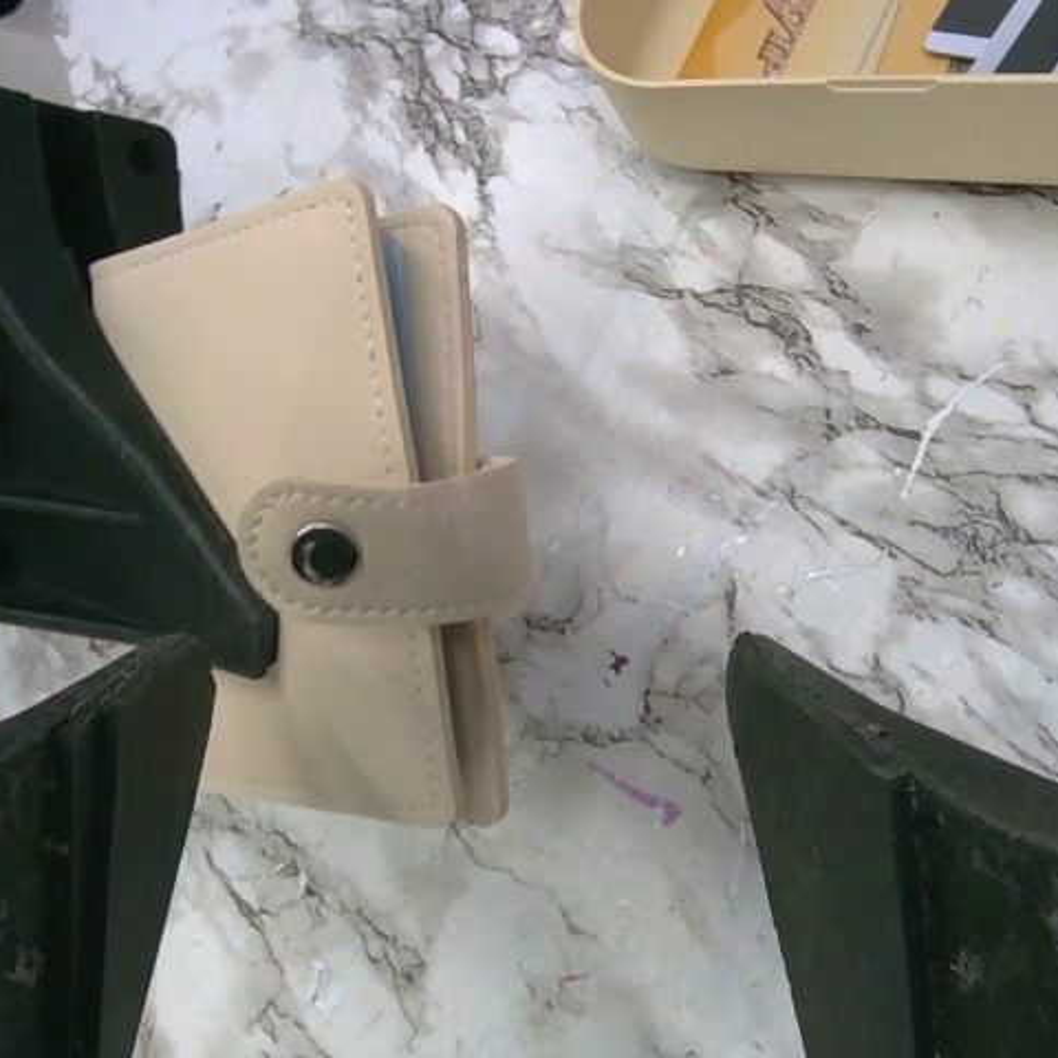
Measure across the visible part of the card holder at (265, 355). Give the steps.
Real size: about 10.4 cm
Edge pixels: (264, 207), (405, 823)
Apparent size = sqrt((405 - 264)^2 + (823 - 207)^2) = 632 px
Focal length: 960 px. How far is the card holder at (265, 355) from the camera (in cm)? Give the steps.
Depth = focal length * real size / apparent size = 960 * 10.4 / 632 = 15.8 cm
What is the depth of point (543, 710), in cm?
25.7
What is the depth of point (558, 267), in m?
0.300
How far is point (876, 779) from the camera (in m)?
0.089
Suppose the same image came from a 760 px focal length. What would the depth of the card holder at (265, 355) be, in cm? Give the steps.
Depth = focal length * real size / apparent size = 760 * 10.4 / 632 = 12.5 cm
